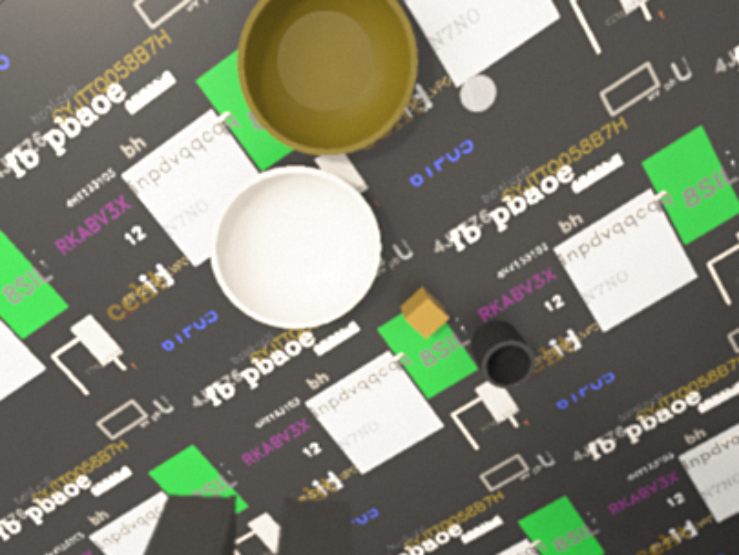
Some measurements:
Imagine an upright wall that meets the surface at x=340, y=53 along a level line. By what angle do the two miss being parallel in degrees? ~90 deg
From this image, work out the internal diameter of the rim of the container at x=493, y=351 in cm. ~2.9 cm
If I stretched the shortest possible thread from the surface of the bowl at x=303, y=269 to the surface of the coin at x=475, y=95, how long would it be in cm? ~8.5 cm
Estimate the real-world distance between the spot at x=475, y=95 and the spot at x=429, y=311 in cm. ~13.6 cm
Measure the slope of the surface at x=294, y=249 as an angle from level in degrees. ~0 deg
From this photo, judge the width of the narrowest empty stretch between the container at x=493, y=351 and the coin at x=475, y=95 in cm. ~14.1 cm
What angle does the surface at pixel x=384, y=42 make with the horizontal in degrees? ~44 deg
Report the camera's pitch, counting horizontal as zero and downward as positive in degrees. ~68 deg
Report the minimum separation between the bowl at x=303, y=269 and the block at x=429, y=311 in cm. ~3.7 cm
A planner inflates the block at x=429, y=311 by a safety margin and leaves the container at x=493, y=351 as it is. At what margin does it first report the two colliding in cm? ~3.0 cm
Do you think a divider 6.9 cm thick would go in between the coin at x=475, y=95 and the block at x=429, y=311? yes
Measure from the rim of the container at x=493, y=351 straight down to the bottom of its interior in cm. ~2.9 cm
